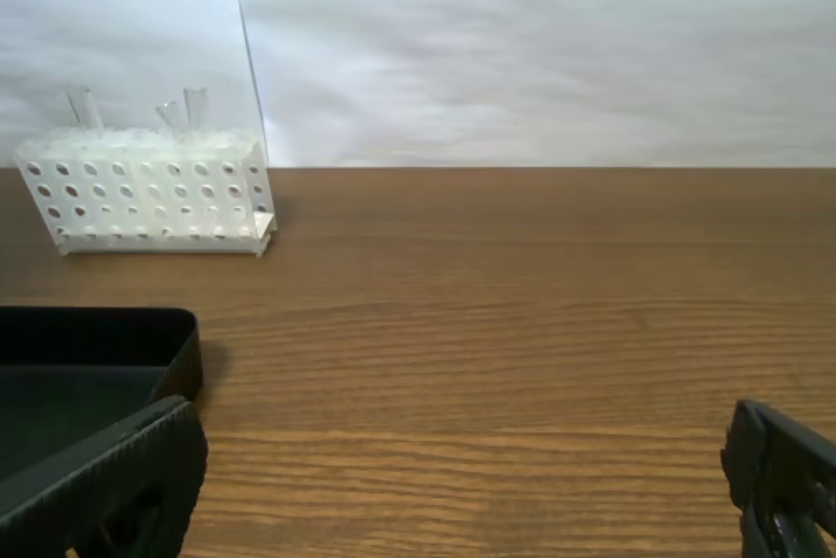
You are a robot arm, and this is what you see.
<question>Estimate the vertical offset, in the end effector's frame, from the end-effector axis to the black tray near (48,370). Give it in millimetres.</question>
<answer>149 down</answer>
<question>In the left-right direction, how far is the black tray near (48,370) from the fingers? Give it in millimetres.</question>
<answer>270 left</answer>
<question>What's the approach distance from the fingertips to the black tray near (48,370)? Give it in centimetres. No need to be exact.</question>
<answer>19</answer>
